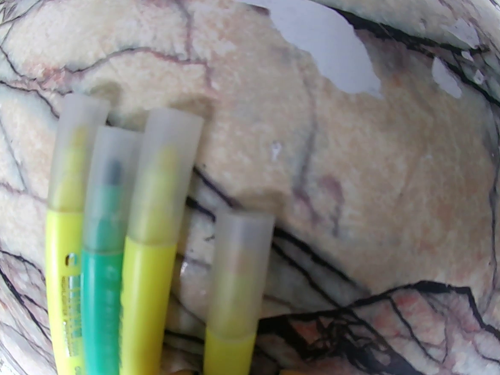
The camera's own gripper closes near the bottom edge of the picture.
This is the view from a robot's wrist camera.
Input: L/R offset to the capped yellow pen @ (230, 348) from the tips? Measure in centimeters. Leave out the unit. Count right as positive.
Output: -0.5
